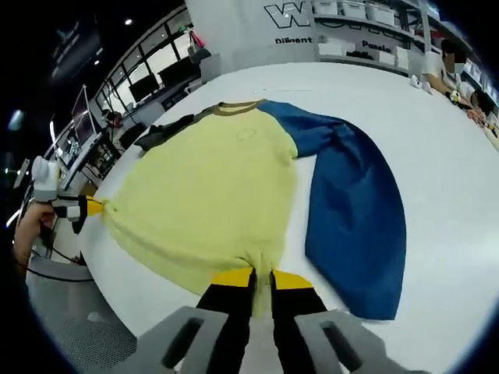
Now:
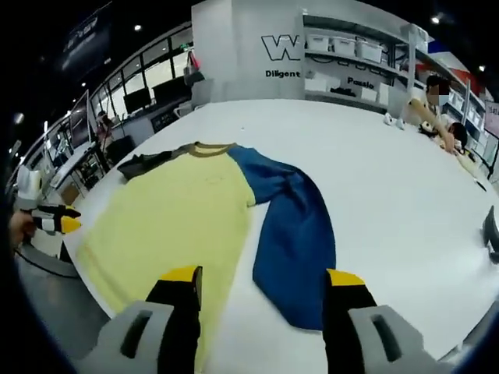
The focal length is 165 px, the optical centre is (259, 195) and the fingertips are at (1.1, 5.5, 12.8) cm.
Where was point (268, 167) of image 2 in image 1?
[309, 119]
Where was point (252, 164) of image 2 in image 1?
[289, 116]
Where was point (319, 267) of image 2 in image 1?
[387, 240]
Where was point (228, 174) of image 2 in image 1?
[264, 128]
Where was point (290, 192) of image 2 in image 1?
[339, 145]
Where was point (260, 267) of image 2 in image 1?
[314, 239]
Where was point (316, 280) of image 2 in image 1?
[385, 257]
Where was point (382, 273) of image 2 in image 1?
[459, 245]
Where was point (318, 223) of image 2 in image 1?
[379, 181]
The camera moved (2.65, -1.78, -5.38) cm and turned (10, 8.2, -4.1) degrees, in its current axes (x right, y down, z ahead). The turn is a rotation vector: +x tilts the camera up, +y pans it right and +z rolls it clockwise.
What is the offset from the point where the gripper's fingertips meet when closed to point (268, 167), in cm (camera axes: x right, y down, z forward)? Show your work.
Same point in image 1: (309, 119)
Lens distortion: too large to triangulate
Depth ≈ 29.9 cm
Right of the camera = (x - centre x) * depth / focal length = (268 - 259) * 29.9 / 165 = 1.6 cm
Down from the camera = (y - centre y) * depth / focal length = (167 - 195) * 29.9 / 165 = -5.1 cm
Offset = (right, down, depth) - fingertips = (1.6, -5.1, 29.9) - (1.1, 5.5, 12.8) = (0.5, -10.6, 17.1) cm
Would the fingertips close on that exact spot? no
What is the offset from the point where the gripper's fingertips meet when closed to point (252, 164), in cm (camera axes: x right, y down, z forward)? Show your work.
Same point in image 1: (289, 116)
Lens distortion: too large to triangulate
Depth ≈ 32.8 cm
Right of the camera ≈ -1.5 cm
Down from the camera ≈ -6.3 cm
Offset = (right, down, depth) - fingertips = (-1.5, -6.3, 32.8) - (1.1, 5.5, 12.8) = (-2.6, -11.8, 20.0) cm
Would the fingertips close on that exact spot? no
